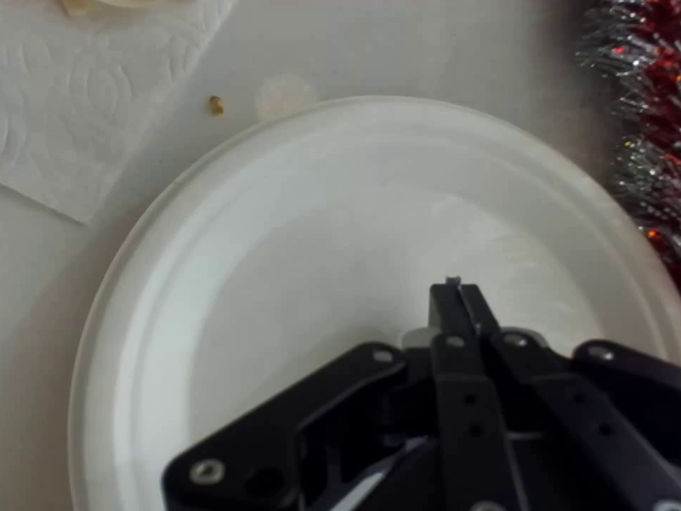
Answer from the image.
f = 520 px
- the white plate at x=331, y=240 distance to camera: 19.7 centimetres
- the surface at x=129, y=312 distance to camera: 16.4 centimetres
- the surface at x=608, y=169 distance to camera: 22.6 centimetres
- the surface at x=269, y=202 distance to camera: 18.9 centimetres
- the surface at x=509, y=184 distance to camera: 20.6 centimetres
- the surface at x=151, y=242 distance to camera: 16.9 centimetres
